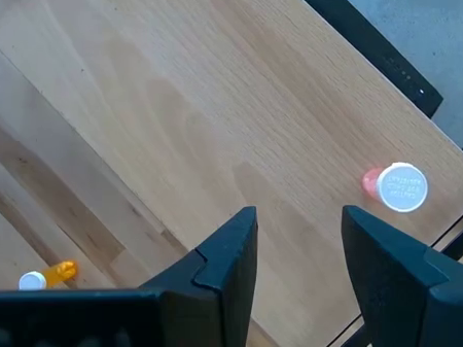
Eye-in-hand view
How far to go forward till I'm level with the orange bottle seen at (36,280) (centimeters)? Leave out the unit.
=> 19.0
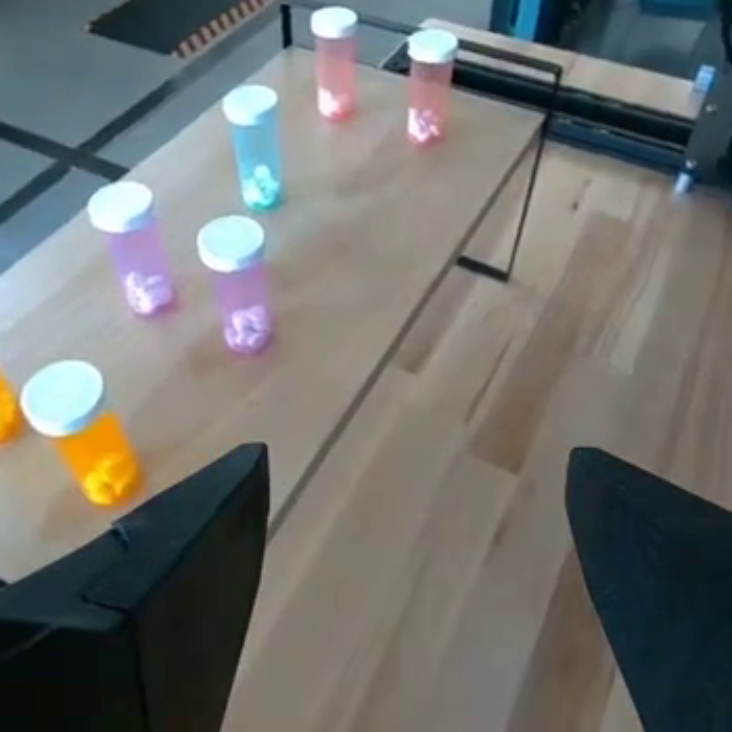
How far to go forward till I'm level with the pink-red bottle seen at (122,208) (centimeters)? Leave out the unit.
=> 19.3
